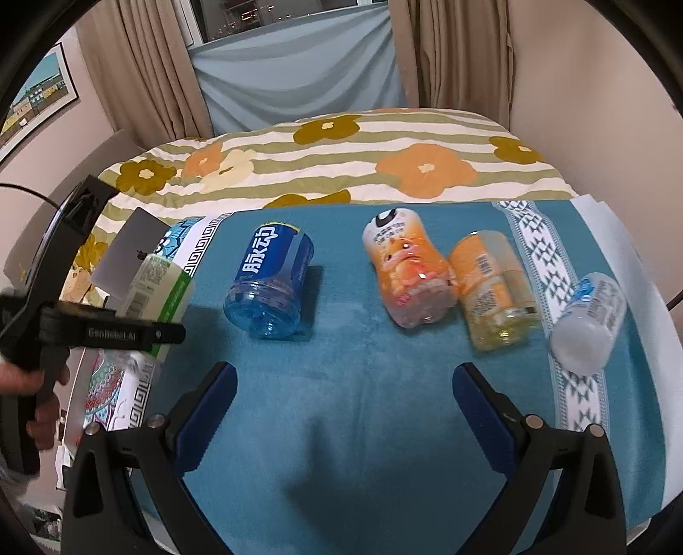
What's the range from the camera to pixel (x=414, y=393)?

18.3 cm

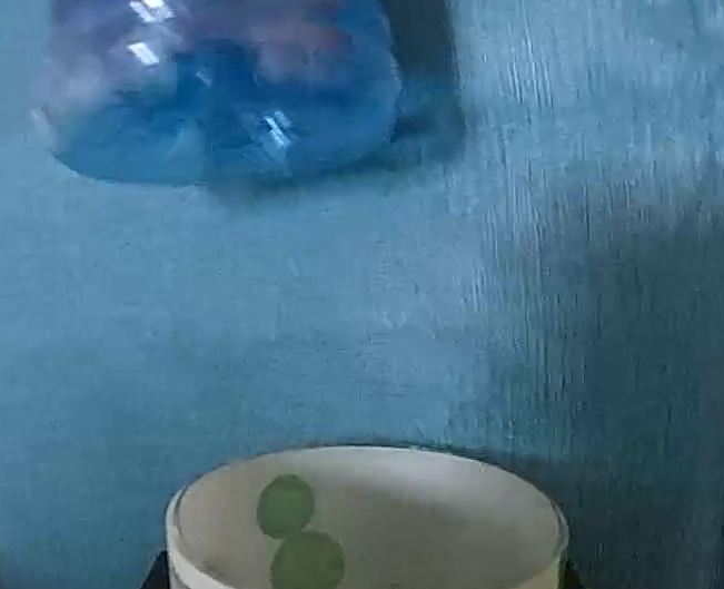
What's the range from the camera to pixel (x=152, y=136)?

11.3 cm

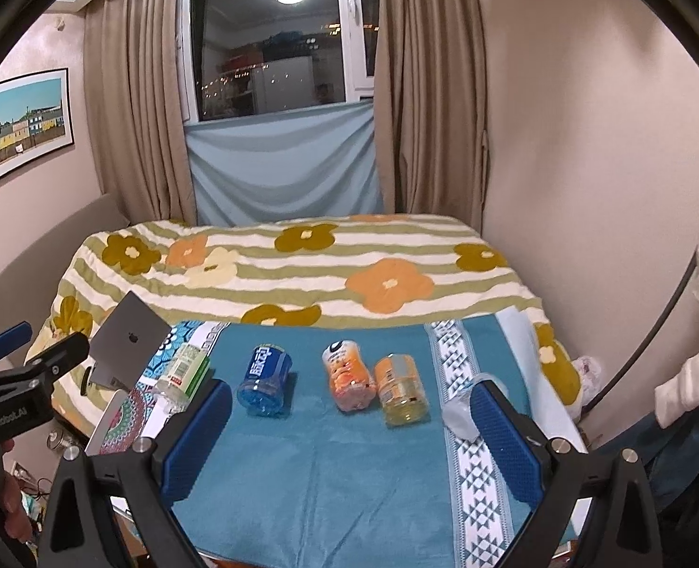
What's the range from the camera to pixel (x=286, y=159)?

147.9 cm

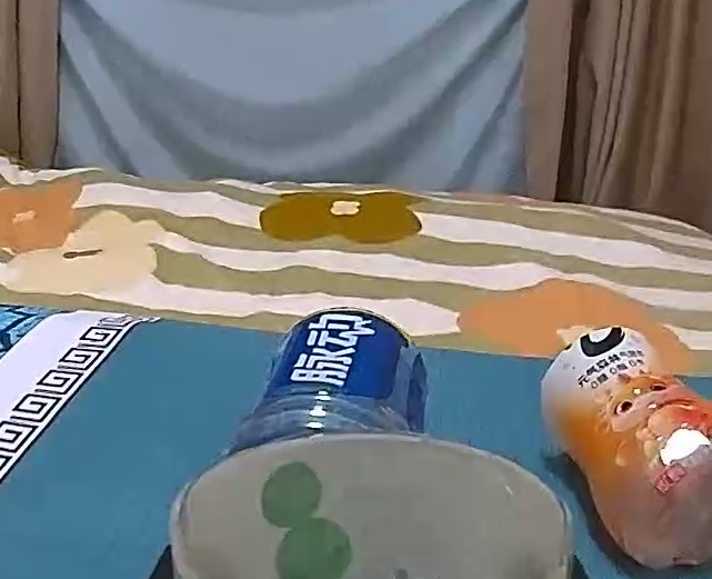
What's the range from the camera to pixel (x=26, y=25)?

135.1 cm

